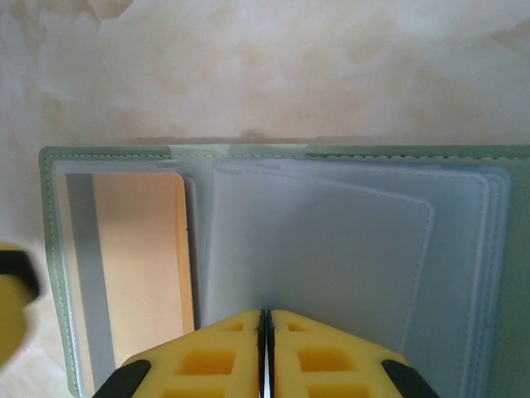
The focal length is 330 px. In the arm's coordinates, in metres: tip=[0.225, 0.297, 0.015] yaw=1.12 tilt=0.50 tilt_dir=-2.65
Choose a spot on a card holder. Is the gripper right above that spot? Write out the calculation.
Card holder: pixel (248, 152)
Spot straight below the gripper: (269, 323)
Error right in the picture ≈ -0.008 m
Error up in the picture ≈ 0.049 m
Picture right, in the arm's axes = (cos(yaw), sin(yaw)) = (cos(1.12), sin(1.12)) = (0.436, 0.900)
Picture up, in the arm's axes = (-sin(yaw), cos(yaw)) = (-0.900, 0.436)
Move = error right × picture right + error up × picture up = -0.008 × (0.436, 0.900) + 0.049 × (-0.900, 0.436) = (-0.048, 0.014) m
Target = tip + move = (0.225, 0.297) + (-0.048, 0.014) = (0.177, 0.311) m
Length of the move = √((-0.048)² + 0.014²) = 0.050 m
Lined up (within 0.02 m)? 0.050 ≥ 0.02, so no
